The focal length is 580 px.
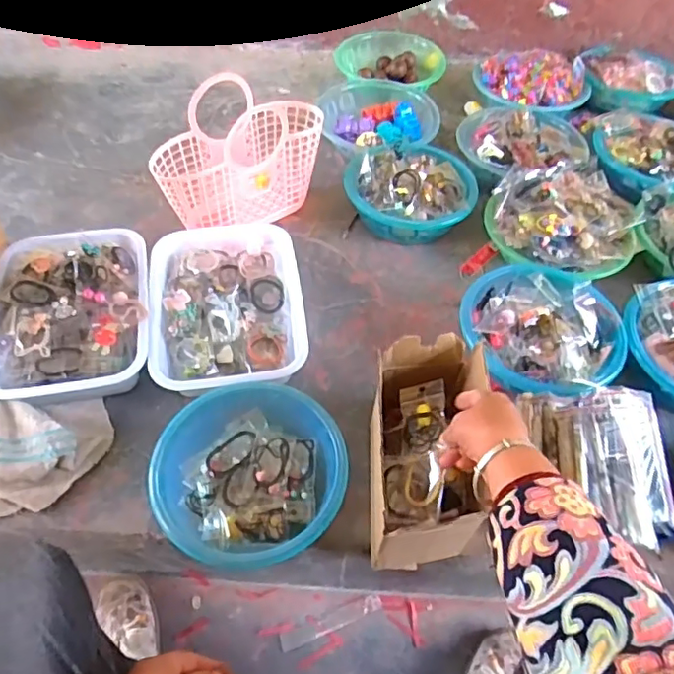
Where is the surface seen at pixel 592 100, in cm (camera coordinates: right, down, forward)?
(56.8, -52.7, 129.2)

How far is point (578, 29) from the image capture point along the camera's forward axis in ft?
4.536

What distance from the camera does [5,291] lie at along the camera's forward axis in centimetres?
80.4

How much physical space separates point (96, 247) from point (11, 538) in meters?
0.518

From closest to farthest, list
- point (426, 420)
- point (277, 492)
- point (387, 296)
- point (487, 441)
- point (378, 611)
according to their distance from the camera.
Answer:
point (487, 441) < point (426, 420) < point (277, 492) < point (378, 611) < point (387, 296)

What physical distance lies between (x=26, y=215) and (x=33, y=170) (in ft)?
0.387

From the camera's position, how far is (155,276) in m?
0.863

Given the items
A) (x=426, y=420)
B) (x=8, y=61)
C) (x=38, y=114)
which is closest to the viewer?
(x=426, y=420)

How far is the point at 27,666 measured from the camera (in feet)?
1.270

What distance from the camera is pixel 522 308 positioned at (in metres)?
0.841

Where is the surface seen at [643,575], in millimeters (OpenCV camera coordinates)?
(191, 148, 361)

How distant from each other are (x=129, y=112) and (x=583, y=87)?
0.975 meters

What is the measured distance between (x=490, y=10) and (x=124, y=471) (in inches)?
50.54

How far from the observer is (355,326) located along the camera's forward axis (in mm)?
894

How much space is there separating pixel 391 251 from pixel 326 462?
44.5 cm

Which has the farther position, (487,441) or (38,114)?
(38,114)

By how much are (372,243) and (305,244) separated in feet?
0.390

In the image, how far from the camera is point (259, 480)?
2.307 ft

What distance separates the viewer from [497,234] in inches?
37.34

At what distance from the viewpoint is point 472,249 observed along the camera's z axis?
103.1cm

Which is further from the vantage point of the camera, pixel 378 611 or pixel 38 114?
pixel 38 114

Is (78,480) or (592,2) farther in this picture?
(592,2)

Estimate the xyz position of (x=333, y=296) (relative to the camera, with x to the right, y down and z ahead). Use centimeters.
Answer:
(-0.6, -6.5, 92.9)
